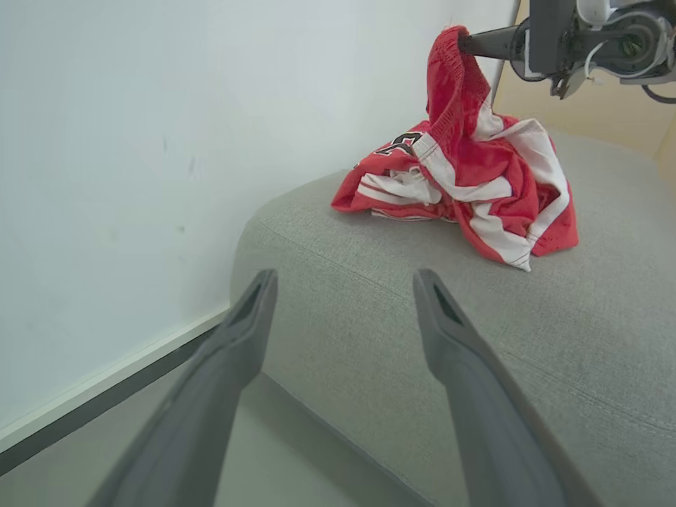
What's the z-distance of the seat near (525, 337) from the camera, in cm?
28.7 centimetres from the camera.
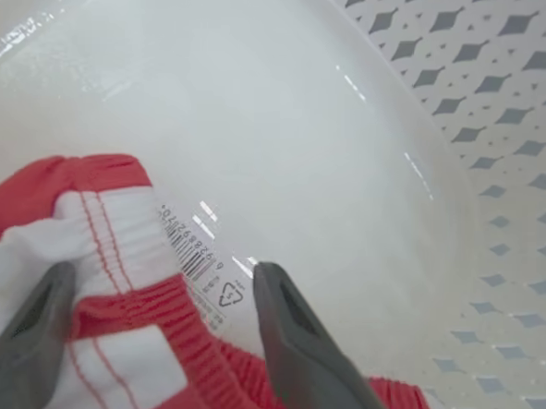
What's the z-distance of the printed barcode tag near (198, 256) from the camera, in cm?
15.3 centimetres from the camera.
